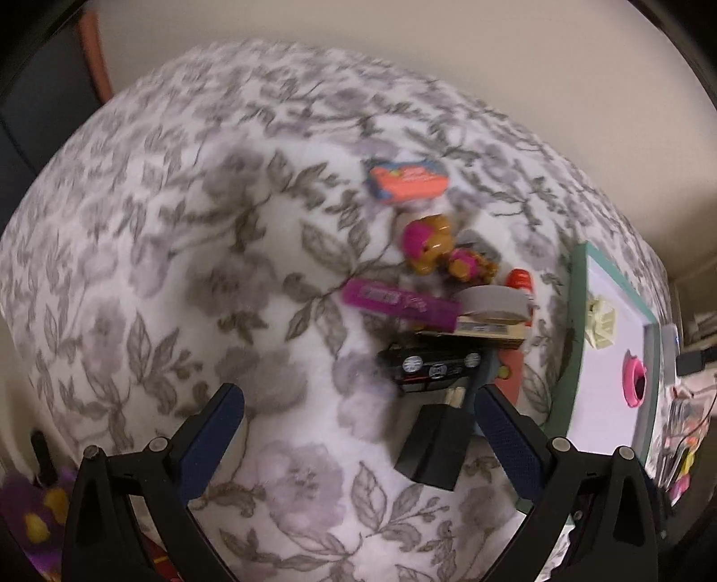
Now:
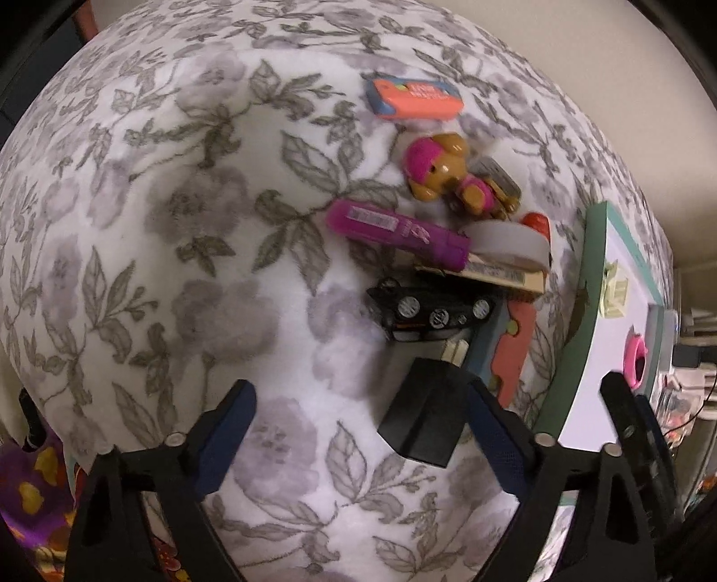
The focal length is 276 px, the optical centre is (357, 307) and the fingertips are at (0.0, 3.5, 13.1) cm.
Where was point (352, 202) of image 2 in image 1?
[362, 281]
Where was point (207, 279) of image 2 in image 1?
[246, 347]
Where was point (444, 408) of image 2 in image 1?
[448, 440]
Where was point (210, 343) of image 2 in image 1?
[251, 399]
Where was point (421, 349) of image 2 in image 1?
[426, 398]
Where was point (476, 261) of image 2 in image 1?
[465, 321]
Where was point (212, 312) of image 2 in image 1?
[251, 374]
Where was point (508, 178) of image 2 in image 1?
[489, 245]
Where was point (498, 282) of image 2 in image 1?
[485, 336]
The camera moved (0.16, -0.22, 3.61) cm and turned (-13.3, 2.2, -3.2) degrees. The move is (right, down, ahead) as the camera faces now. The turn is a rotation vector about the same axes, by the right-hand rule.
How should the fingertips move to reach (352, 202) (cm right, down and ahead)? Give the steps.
Same point in image 1: (362, 281)
Lens distortion: too large to triangulate
Depth by eye ≈ 14.7 cm
Right of the camera ≈ -0.3 cm
Down from the camera ≈ -5.9 cm
Offset = (right, down, depth) - fingertips = (-0.3, -5.9, 14.7) - (0.0, 3.5, 13.1) = (-0.3, -9.4, 1.6) cm
Is that point where the fingertips would close? no
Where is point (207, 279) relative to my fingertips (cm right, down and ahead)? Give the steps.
Same point in image 1: (246, 347)
Lens distortion: too large to triangulate
Depth by eye ≈ 13.8 cm
Right of the camera ≈ -8.4 cm
Down from the camera ≈ -1.6 cm
Offset = (right, down, depth) - fingertips = (-8.4, -1.6, 13.8) - (0.0, 3.5, 13.1) = (-8.4, -5.1, 0.7) cm
Is that point where the fingertips would close? no
